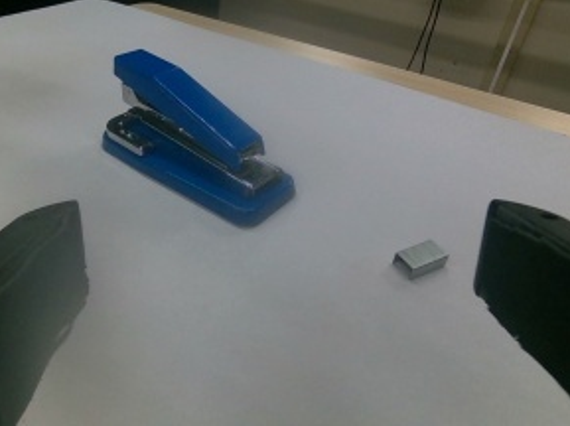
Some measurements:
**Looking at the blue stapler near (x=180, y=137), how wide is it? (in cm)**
I'd put it at 5.8 cm.

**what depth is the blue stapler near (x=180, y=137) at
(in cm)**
Roughly 26.4 cm from the viewpoint.

